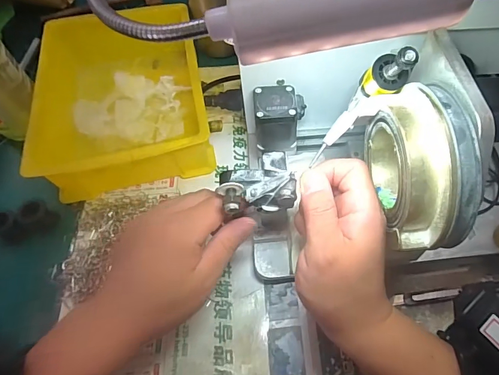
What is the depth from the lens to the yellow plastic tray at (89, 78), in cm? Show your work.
Opposite edges: (21, 159), (215, 159)
True size across the view ≈ 23.7 cm
Size in pixels = 215 - 21 = 194 px
Focal length ≈ 360 px
Distance from the camera = focal length · true size / size in pixels = 360 · 23.7 / 194 = 44.0 cm
